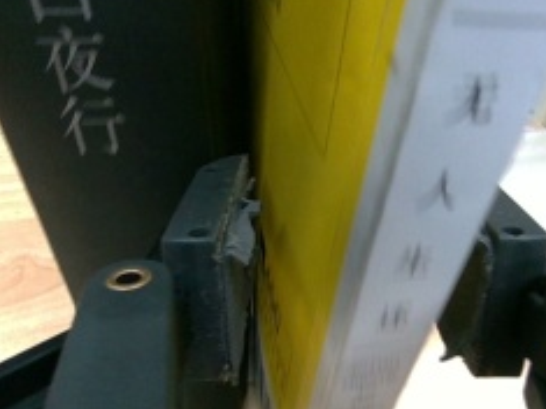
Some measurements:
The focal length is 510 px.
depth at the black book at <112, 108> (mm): 85
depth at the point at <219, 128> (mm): 92
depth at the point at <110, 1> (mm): 75
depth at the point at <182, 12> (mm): 80
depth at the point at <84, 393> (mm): 56
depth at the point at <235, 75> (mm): 100
